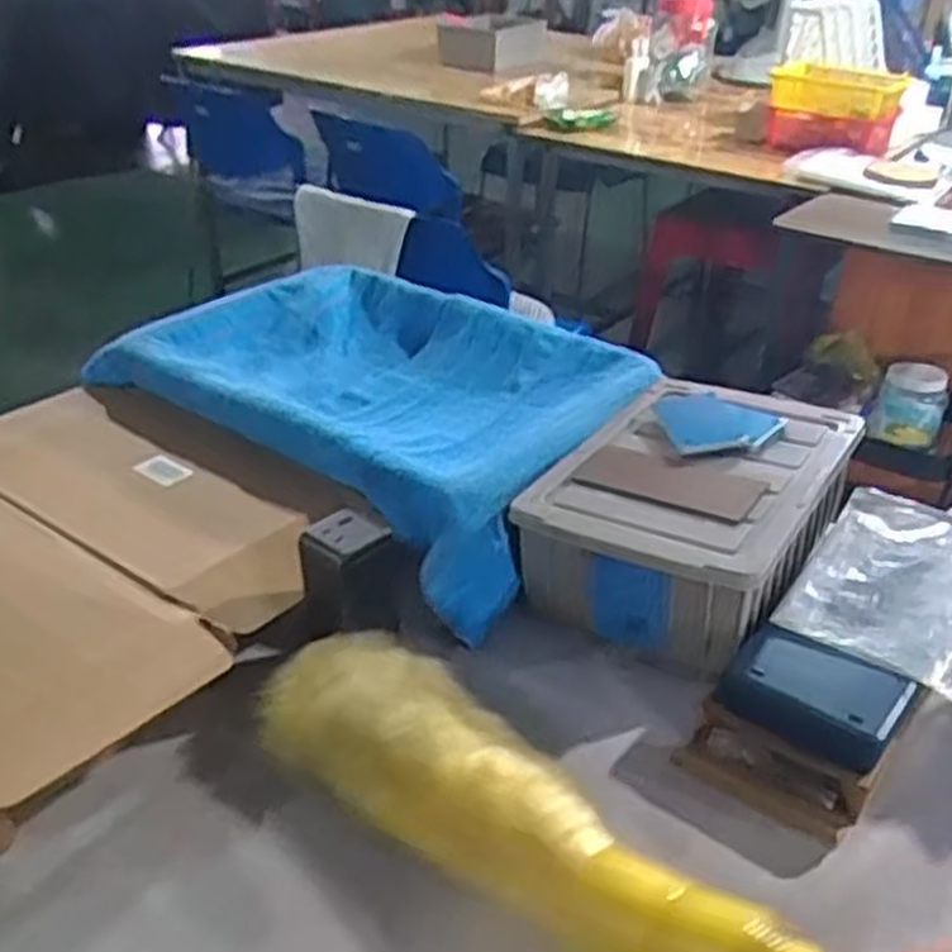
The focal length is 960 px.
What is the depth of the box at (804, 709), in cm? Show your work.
Edge pixels: (726, 666), (894, 736)
True size ≈ 13.0 cm
Apparent size = √((894 − 726)² + (736 − 666)²) = 182 px
Depth = focal length × true size ÷ apparent size = 960 × 13.0 ÷ 182 = 68.6 cm
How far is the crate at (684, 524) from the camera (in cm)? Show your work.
Edge pixels: (515, 499), (781, 599)
True size ≈ 24.8 cm
Apparent size = √((781 − 515)² + (599 − 499)²) = 284 px
Depth = focal length × true size ÷ apparent size = 960 × 24.8 ÷ 284 = 83.8 cm
